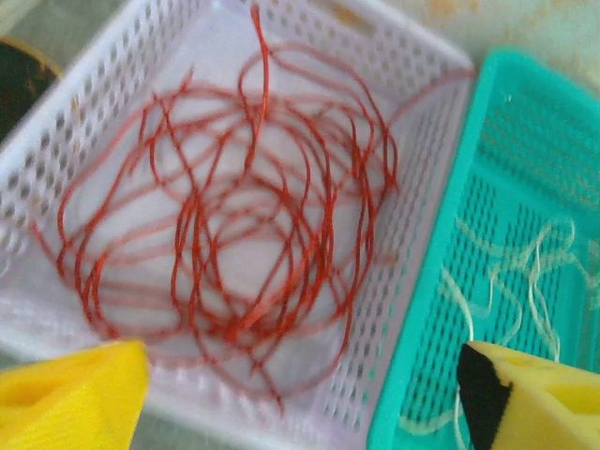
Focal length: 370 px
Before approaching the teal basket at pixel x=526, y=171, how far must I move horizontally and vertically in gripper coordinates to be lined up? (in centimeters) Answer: Right 23.6 cm; down 4.3 cm.
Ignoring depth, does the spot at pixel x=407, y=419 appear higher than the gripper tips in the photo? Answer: No.
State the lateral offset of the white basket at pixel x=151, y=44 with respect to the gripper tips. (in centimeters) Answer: Left 11.4 cm.
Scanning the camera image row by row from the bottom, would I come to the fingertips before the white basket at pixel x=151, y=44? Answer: Yes.
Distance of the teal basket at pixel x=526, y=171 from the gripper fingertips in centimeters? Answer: Approx. 38.8 cm.
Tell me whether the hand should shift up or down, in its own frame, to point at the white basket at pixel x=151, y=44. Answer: Up.
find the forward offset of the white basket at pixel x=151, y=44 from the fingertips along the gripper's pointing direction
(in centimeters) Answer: Approx. 23.9 cm.
